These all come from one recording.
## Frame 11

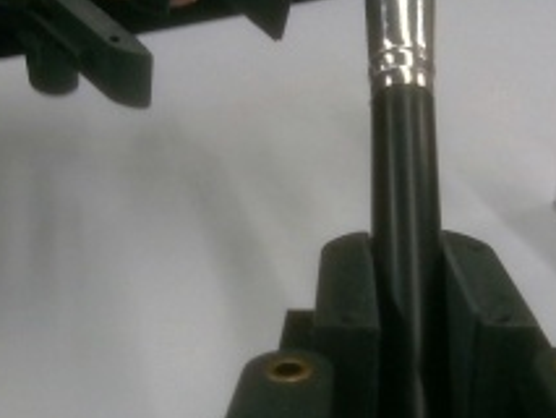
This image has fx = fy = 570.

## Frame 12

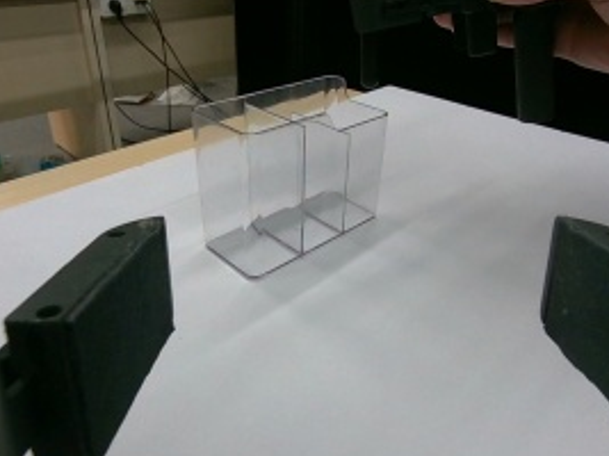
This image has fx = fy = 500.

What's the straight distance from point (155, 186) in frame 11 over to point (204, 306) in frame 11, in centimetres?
~10.6 cm
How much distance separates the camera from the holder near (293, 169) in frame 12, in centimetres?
I'd estimate 30.3 cm.
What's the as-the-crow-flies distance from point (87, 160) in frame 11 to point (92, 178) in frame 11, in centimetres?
My estimate is 2.2 cm.
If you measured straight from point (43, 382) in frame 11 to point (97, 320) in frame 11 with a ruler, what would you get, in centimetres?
I get 3.4 cm.
